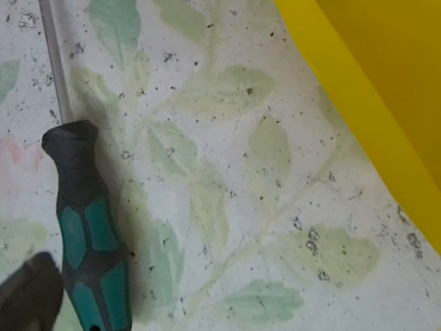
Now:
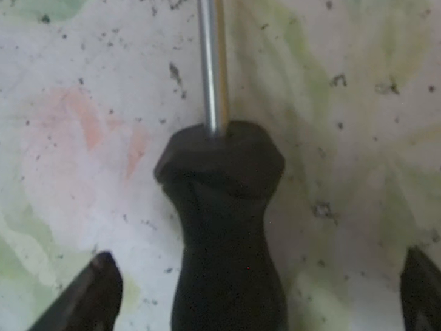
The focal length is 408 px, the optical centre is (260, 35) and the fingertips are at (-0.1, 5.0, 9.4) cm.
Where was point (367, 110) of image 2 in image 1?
[135, 104]
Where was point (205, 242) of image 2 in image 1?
[64, 163]
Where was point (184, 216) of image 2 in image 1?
[55, 158]
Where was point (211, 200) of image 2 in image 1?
[65, 147]
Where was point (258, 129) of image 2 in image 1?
[88, 123]
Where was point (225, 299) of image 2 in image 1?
[74, 184]
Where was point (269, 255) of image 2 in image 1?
[96, 167]
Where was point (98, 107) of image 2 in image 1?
[18, 140]
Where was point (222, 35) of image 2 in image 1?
[65, 88]
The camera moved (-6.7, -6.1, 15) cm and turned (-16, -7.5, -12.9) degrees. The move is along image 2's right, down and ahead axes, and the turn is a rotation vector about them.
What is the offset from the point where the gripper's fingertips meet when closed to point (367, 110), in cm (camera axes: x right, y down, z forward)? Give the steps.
In image 1: (135, 104)
Lens distortion: small
With the camera's turn undone = (135, 104) rotated by (16, 7.5, 12.9) degrees = (192, -33)
Shift in x = 192 − 367 = -175 px
Pixels from centre = 192 − 260 = -68 px
Depth = (focal length × move right − pixels from centre × move ahead) ÷ shift = (408 × (-6.7) − (-68) × 15) ÷ (-175) = (-2733.6 − (-1020)) ÷ (-175) = -1713.6 ÷ (-175) = 9.8 cm
Right of the camera = (x − centre x) × depth ÷ focal length = (367 − 260) × 9.8 ÷ 408 = 2.6 cm
Down from the camera = (y − centre y) × depth ÷ focal length = (110 − 35) × 9.8 ÷ 408 = 1.8 cm
Offset = (right, down, depth) − fingertips = (2.6, 1.8, 9.8) − (-0.1, 5.0, 9.4) = (2.7, -3.2, 0.4) cm
Between the fingers? no
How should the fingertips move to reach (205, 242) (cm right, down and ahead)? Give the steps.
In image 1: (64, 163)
Lens distortion: small
With the camera's turn undone = (64, 163) rotated by (16, 7.5, 12.9) degrees = (122, 6)
Shift in y = 6 − 242 = -236 px
Pixels from centre = 6 − 35 = -29 px
Depth = (focal length × move down − pixels from centre × move ahead) ÷ shift = (408 × (-6.1) − (-29) × 15) ÷ (-236) = (-2488.8 − (-435)) ÷ (-236) = -2053.8 ÷ (-236) = 8.7 cm
Right of the camera ≈ -1.2 cm
Down from the camera ≈ 4.1 cm
Offset = (right, down, depth) − fingertips = (-1.2, 4.1, 8.7) − (-0.1, 5.0, 9.4) = (-1.1, -0.9, -0.7) cm
Between the fingers? maybe
